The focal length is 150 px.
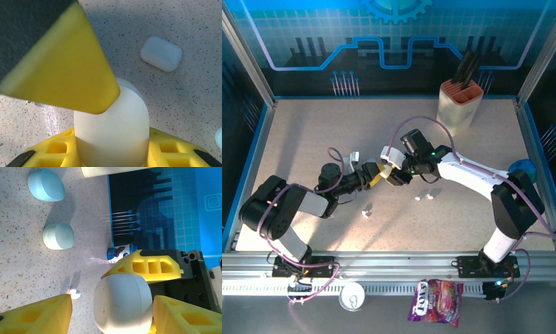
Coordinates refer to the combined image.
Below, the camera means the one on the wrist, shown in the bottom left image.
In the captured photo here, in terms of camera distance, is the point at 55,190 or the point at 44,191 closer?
the point at 44,191

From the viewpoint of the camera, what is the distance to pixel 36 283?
194mm

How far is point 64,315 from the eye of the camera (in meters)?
0.08

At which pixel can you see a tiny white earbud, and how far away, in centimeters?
(75, 293), 27.9 centimeters

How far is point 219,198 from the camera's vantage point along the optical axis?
66.2cm

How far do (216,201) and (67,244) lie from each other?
0.73 metres

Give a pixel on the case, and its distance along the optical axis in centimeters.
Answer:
(123, 304), 8.0 centimeters

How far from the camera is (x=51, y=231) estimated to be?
20.4cm

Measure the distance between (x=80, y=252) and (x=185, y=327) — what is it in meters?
0.30

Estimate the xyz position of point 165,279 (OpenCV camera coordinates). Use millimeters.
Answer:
(45, 24, 121)

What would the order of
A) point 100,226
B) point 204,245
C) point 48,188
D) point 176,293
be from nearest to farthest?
point 176,293 → point 48,188 → point 100,226 → point 204,245

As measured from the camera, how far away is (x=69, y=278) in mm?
279

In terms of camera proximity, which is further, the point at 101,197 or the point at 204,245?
the point at 204,245

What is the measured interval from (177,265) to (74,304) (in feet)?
0.76

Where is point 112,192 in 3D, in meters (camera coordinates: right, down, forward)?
(0.007, -0.306, 0.768)

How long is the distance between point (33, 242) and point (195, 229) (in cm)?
70.6

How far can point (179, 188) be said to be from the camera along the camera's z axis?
696 mm

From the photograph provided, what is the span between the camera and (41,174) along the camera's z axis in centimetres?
18.2

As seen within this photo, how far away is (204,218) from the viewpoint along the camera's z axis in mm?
676
